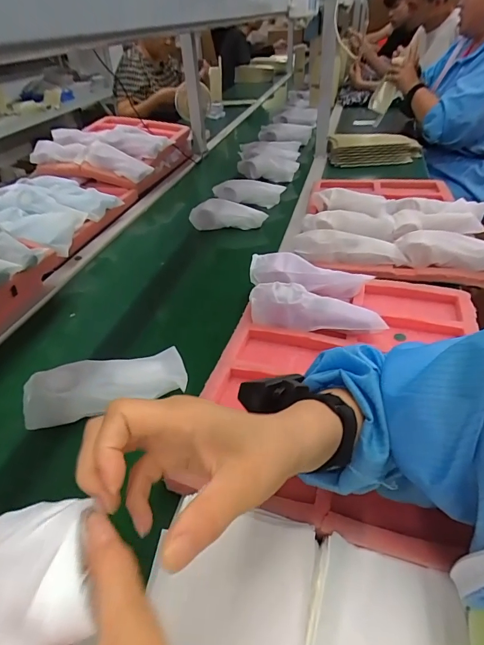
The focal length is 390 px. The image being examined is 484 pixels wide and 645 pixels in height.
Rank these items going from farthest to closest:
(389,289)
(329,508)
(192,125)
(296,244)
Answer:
(192,125)
(296,244)
(389,289)
(329,508)

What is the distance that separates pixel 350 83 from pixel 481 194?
1.111 metres

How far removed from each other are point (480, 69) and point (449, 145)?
0.688ft

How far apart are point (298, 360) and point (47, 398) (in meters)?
0.328

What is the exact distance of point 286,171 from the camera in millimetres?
1121

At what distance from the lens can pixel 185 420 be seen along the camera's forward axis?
207mm

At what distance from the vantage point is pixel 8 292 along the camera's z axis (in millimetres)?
634

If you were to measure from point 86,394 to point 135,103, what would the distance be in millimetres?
1878

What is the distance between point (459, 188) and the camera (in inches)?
52.11

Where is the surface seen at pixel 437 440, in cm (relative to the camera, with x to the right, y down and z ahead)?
(14.7, 8.9, 29.5)

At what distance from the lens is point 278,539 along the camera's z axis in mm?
339

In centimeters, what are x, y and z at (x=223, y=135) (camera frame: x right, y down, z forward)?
(-7.6, -77.7, 160.4)

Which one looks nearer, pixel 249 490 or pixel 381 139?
pixel 249 490

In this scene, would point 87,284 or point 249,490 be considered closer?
point 249,490

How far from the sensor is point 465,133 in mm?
1240

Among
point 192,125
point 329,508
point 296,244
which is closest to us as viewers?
point 329,508

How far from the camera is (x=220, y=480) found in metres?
0.195

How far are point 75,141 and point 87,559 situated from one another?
1.200 metres

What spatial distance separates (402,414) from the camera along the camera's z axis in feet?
1.038

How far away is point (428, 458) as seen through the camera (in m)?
0.298

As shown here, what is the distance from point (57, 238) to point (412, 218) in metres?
0.740

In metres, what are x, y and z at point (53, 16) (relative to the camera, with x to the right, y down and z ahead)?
(-0.462, -0.751, 0.940)

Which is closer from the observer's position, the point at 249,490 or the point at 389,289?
the point at 249,490
